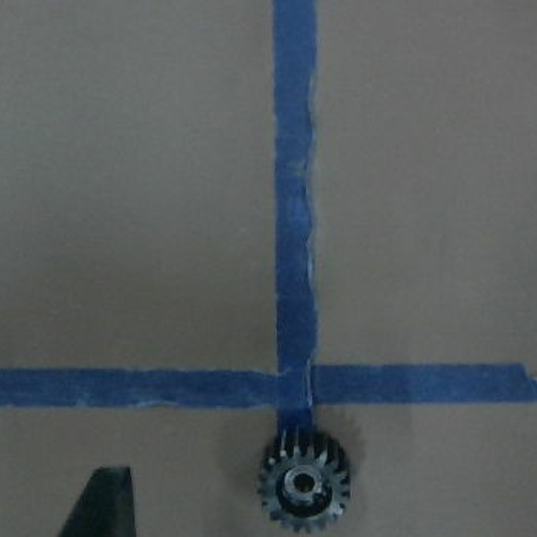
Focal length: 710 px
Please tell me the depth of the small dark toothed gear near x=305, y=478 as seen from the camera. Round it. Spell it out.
Seven inches.
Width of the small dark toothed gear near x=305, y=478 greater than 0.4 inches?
Yes.
